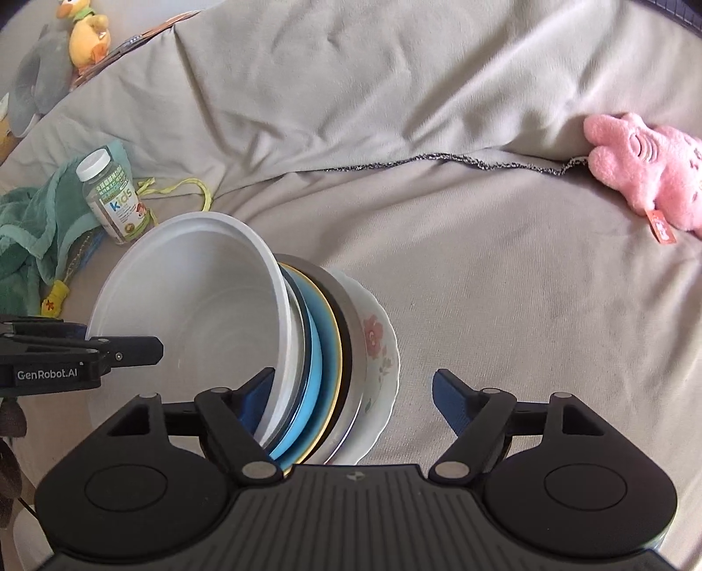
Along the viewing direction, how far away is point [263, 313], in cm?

Its depth is about 16.8 centimetres.

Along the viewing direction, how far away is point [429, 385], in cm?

Its depth is about 23.8 centimetres.

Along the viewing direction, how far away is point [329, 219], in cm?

Its depth is about 35.5 centimetres.

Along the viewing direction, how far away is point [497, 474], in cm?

Its depth is about 5.3 centimetres.

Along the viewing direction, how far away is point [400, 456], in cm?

Its depth is about 21.4 centimetres.

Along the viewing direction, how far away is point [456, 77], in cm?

Its depth is about 31.9 centimetres.

